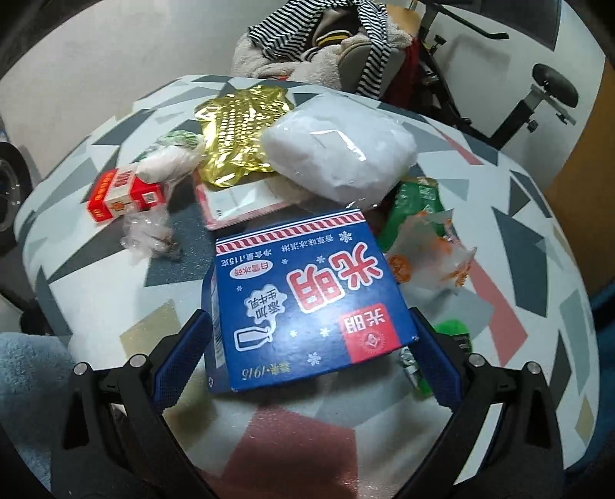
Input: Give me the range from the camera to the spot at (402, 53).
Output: Close to 53.9 centimeters.
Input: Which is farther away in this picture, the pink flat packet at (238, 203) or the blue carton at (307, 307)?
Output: The pink flat packet is the more distant one.
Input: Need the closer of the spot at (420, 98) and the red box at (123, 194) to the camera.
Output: Looks like the red box at (123, 194).
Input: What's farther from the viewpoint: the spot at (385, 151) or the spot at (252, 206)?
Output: Farther: the spot at (252, 206)
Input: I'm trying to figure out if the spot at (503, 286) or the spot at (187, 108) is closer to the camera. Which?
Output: That's the spot at (503, 286).
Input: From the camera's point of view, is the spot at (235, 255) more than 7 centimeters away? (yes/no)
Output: Yes.
